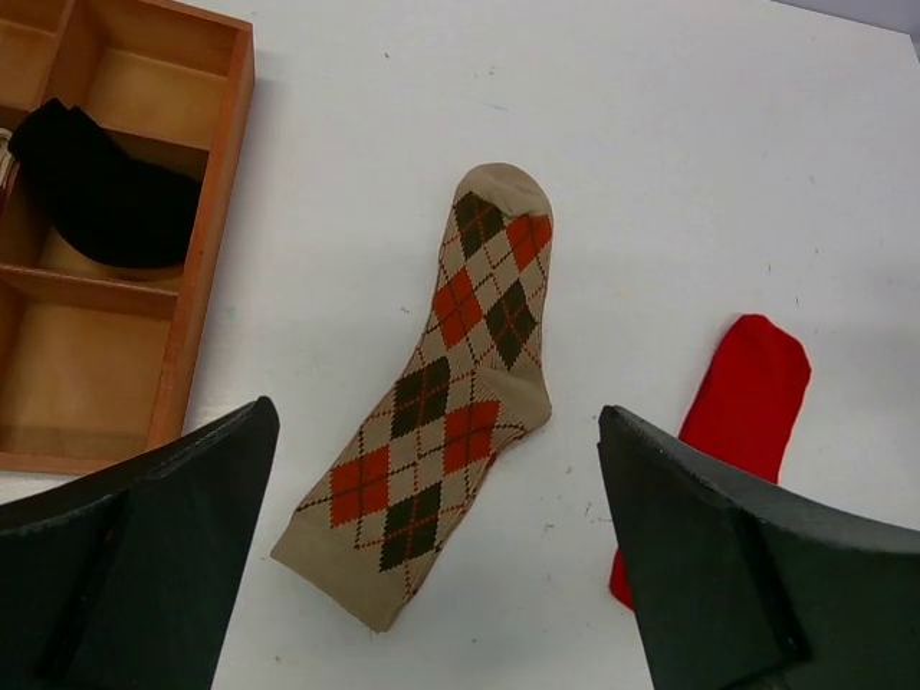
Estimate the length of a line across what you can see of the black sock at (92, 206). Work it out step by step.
Physical span ≈ 5.7 cm
Edges: (70, 244), (126, 151)
Apparent span = √((126 - 70)² + (244 - 151)²) = 109 px
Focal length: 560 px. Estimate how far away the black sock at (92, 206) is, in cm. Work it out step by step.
Depth = focal length × physical span / apparent span = 560 × 5.7 / 109 = 29.3 cm
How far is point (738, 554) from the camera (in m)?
0.076
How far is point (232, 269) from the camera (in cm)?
33.4
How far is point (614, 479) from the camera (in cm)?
13.6
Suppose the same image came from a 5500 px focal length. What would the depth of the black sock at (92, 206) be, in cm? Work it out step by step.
Depth = focal length × physical span / apparent span = 5500 × 5.7 / 109 = 287.6 cm
